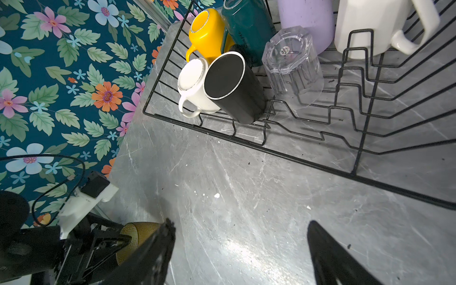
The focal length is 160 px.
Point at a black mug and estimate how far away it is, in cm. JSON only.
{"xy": [233, 88], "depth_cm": 22.9}
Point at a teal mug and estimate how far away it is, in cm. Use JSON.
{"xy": [249, 26], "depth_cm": 27.0}
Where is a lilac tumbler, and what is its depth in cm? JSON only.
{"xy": [309, 14], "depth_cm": 22.8}
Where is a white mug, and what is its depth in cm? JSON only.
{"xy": [190, 80], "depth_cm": 31.1}
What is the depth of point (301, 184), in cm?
26.4
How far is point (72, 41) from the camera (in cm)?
51.3
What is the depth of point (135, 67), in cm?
66.9
